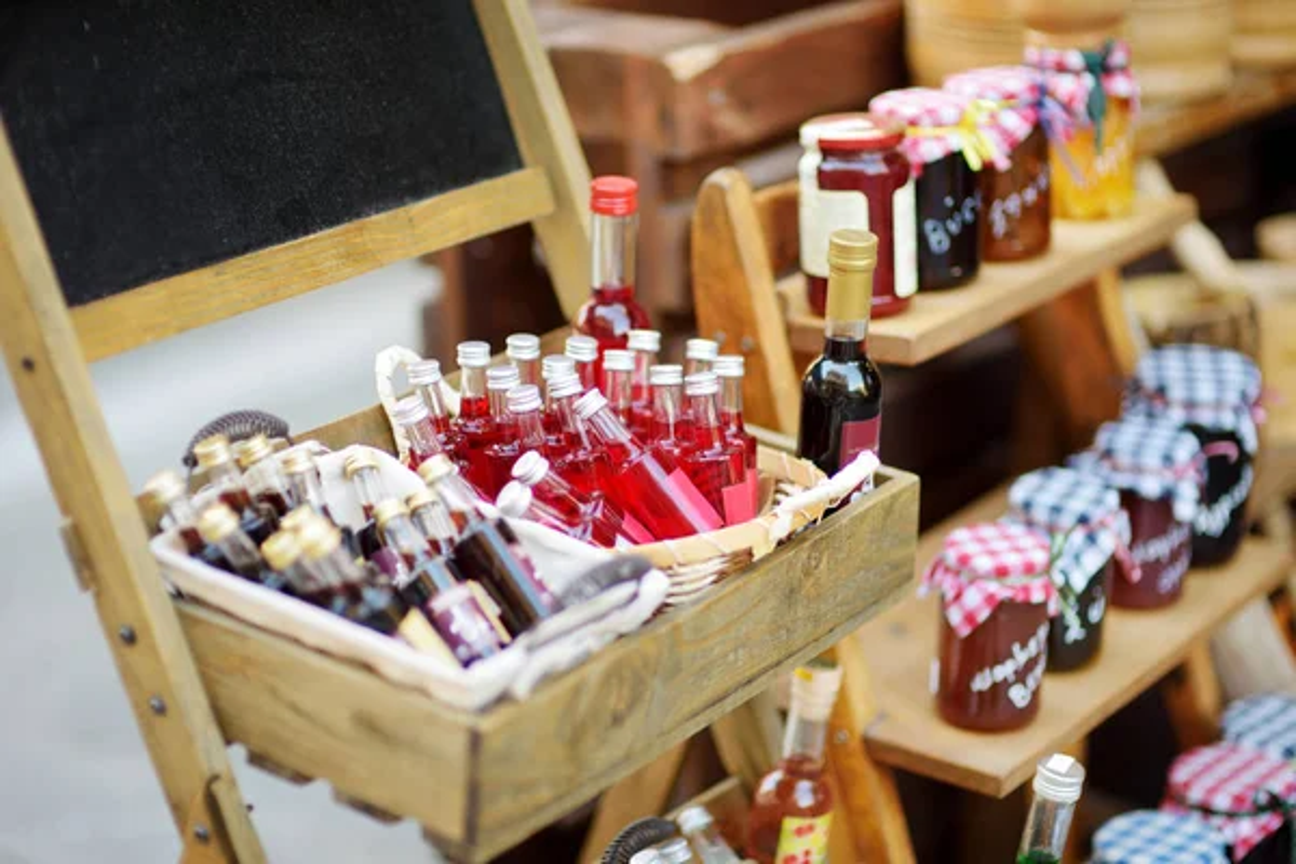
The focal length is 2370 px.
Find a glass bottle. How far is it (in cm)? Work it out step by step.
Location: (843, 363)
Endpoints: (830, 476), (856, 232)
Size in pixels = √((856 − 830)² + (476 − 232)²) = 245 px
True size ≈ 13.5 cm
Depth = focal length × true size ÷ size in pixels = 2370 × 13.5 ÷ 245 = 130.6 cm
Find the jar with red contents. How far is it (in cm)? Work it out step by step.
Location: (992, 625)
Endpoints: (988, 731), (996, 523)
Size in pixels = √((996 − 988)² + (731 − 523)²) = 208 px
True size ≈ 12.5 cm
Depth = focal length × true size ÷ size in pixels = 2370 × 12.5 ÷ 208 = 142.4 cm
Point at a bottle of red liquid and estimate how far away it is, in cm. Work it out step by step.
Location: (612, 264)
Endpoints: (610, 346), (614, 178)
Size in pixels = √((614 − 610)² + (346 − 178)²) = 168 px
True size ≈ 9.6 cm
Depth = focal length × true size ÷ size in pixels = 2370 × 9.6 ÷ 168 = 135.4 cm
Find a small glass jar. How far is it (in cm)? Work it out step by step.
Location: (858, 201)
Endpoints: (841, 115), (878, 316)
Size in pixels = √((878 − 841)² + (316 − 115)²) = 204 px
True size ≈ 11.8 cm
Depth = focal length × true size ÷ size in pixels = 2370 × 11.8 ÷ 204 = 137.1 cm
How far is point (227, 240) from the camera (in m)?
1.241
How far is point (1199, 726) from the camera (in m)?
1.768
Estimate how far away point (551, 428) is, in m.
1.275
